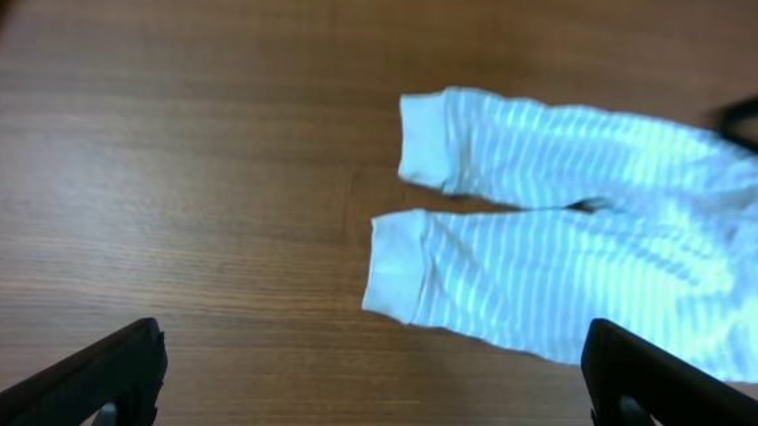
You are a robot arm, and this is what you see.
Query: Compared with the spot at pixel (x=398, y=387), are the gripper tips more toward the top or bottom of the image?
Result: Top
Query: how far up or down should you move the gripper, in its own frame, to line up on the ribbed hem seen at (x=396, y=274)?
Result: 10.7 centimetres down
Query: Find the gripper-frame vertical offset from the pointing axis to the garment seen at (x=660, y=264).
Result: 11.8 centimetres down
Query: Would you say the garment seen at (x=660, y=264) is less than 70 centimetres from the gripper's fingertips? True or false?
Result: True
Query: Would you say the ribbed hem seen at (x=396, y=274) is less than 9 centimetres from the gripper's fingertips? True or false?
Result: False
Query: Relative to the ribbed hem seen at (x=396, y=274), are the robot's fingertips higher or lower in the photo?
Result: Lower
